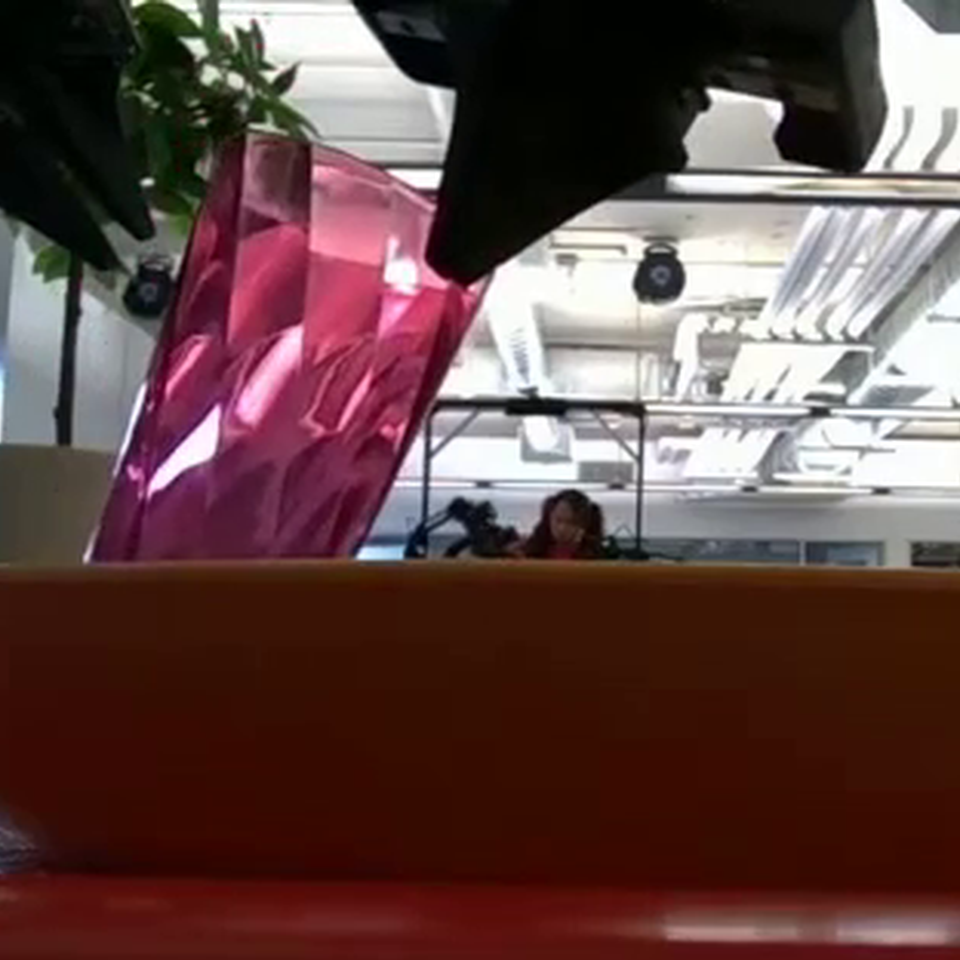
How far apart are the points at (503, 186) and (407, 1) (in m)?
0.10
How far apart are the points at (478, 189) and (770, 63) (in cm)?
8.7
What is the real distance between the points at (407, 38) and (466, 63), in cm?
8.0
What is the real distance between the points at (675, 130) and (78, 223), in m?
0.29
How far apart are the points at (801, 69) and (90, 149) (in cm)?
30.3
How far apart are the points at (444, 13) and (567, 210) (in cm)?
6.6
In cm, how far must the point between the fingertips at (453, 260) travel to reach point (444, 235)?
0.7
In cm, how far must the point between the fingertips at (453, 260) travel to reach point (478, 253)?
0.8
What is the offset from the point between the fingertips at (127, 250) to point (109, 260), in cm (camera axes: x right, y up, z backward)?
-1.0, -0.3, -0.3
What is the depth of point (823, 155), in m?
0.29
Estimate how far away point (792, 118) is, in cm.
29.8
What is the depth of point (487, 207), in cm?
28.4
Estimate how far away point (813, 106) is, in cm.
29.2
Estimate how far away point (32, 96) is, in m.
0.39
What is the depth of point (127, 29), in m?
0.47
